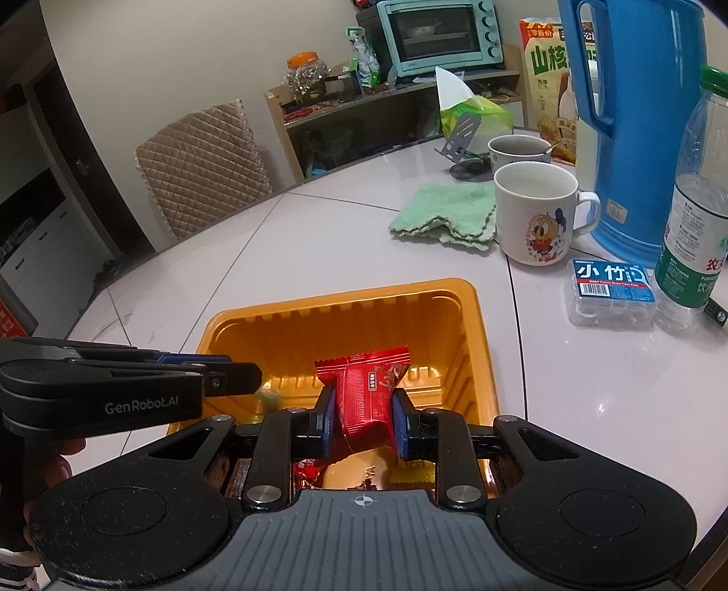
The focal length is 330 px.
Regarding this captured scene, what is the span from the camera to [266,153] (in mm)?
1274

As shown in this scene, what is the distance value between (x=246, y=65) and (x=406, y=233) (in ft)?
3.846

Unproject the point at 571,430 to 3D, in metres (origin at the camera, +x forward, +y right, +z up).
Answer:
(0.200, 0.149, -0.083)

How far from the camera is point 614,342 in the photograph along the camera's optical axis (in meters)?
0.233

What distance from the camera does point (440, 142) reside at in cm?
61.2

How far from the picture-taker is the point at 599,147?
0.260 m

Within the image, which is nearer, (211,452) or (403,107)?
(211,452)

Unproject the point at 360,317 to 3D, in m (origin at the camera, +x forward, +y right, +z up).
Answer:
(0.252, -0.002, -0.002)

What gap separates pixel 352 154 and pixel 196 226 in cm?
68.8

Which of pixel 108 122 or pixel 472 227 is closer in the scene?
pixel 472 227

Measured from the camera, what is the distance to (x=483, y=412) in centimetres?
16.5

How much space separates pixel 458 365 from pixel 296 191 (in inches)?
19.69

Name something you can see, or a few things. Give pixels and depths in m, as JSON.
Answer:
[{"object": "padded chair", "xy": [200, 168], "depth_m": 1.021}, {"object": "orange plastic tray", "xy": [346, 303], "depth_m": 0.248}, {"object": "red snack packet", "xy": [364, 387], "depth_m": 0.141}]

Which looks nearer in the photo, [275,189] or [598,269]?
[598,269]

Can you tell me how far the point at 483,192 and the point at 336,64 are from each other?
112.1 cm

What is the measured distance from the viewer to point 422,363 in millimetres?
269

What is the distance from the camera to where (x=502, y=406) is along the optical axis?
231 millimetres

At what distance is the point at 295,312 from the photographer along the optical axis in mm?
257
